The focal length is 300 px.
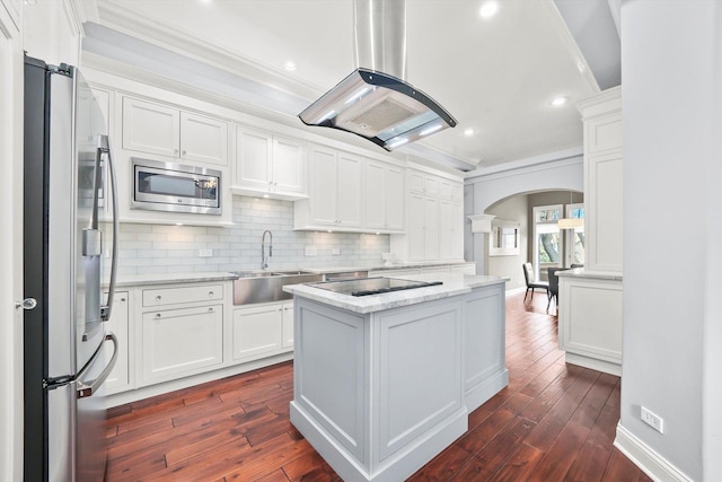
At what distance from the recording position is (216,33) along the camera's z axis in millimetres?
2629

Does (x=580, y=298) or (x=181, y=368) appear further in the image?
(x=580, y=298)

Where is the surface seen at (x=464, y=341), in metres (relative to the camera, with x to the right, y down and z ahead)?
(0.70, 0.68, 2.02)

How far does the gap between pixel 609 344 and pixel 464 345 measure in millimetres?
1995

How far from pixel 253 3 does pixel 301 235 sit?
244cm

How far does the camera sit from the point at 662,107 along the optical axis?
1.66 metres

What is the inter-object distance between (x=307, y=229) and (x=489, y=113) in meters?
3.04

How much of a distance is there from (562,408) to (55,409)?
117 inches

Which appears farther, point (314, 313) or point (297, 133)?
point (297, 133)

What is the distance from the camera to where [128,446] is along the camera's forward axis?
1.84 metres

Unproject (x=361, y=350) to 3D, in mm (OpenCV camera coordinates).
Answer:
(3, 555, 1512)

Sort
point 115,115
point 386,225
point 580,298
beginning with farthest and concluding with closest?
point 386,225 → point 580,298 → point 115,115

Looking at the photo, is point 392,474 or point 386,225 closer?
point 392,474

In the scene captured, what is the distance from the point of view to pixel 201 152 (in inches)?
114

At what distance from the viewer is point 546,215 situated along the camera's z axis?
29.6 ft

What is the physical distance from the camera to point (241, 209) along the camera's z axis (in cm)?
347

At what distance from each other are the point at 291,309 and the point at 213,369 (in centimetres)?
87

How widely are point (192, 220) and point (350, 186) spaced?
6.75 ft

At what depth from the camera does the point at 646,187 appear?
175 centimetres

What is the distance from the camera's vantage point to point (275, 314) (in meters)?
3.06

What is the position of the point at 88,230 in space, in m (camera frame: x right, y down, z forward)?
(-1.04, -0.04, 1.13)

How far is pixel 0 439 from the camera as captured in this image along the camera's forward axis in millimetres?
797

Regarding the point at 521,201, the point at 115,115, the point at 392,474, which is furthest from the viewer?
the point at 521,201
